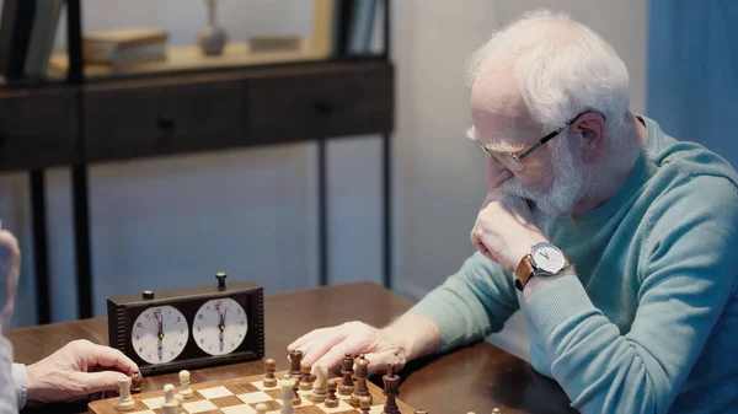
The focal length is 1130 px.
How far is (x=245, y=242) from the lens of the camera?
4.62 meters

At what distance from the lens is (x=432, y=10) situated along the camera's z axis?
4383mm

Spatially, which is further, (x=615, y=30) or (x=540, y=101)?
(x=615, y=30)

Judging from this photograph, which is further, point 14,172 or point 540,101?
point 14,172

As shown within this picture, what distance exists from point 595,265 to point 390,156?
99.0 inches

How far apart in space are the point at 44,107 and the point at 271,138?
802mm

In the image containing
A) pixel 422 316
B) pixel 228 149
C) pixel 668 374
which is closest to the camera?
pixel 668 374

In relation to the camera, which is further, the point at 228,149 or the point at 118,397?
the point at 228,149

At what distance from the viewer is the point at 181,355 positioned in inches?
79.3

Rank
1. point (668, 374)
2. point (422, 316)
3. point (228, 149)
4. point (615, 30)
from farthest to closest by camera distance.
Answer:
1. point (228, 149)
2. point (615, 30)
3. point (422, 316)
4. point (668, 374)

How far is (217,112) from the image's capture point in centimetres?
392

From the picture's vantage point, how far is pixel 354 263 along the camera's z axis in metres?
4.89

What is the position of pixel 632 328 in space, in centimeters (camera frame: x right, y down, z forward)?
(42, 19, 179)

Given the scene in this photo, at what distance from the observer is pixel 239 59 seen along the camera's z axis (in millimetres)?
4078

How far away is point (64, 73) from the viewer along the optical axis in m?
3.72

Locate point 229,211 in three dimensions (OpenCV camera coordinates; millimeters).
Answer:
(-562, 20, 4559)

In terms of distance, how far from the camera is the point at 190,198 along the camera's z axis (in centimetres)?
447

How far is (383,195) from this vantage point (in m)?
4.55

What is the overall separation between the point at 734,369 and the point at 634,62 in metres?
1.59

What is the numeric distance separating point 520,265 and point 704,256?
29 cm

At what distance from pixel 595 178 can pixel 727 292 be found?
287mm

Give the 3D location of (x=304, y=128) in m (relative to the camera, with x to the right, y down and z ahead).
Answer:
(-0.23, -0.28, 4.09)

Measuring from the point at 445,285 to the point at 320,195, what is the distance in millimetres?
2477
